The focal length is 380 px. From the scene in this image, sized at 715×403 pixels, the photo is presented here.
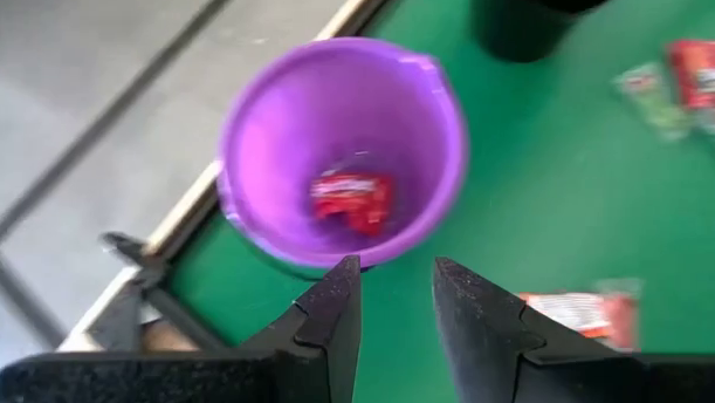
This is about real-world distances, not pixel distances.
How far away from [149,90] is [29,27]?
0.714 metres

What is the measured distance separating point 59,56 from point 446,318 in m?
2.076

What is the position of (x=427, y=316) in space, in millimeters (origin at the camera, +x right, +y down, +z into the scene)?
(65, 106, 345)

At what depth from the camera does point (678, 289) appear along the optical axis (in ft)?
1.065

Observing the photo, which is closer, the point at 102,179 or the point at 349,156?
the point at 349,156

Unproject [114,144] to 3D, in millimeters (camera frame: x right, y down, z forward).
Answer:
(-918, -214, 1437)

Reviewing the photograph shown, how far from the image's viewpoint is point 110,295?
370 mm

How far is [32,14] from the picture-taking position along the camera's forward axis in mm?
1691

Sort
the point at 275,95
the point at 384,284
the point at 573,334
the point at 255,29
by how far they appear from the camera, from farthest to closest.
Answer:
the point at 255,29
the point at 384,284
the point at 275,95
the point at 573,334

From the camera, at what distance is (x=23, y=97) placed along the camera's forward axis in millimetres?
1561

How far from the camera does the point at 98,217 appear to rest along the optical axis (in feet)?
4.437

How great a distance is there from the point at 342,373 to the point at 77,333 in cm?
41.3

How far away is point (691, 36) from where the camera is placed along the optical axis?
39.0 centimetres

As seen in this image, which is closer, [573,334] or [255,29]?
[573,334]

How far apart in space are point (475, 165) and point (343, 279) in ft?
1.057

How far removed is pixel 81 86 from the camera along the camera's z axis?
5.061 ft

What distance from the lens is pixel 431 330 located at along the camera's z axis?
342 mm

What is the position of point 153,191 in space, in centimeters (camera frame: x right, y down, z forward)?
(-72.3, -3.5, 135.2)

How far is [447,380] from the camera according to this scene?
32.9cm

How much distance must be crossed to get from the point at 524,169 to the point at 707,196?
164 mm

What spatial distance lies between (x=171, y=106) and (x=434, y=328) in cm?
144.1

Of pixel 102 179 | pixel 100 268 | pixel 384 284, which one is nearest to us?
pixel 384 284
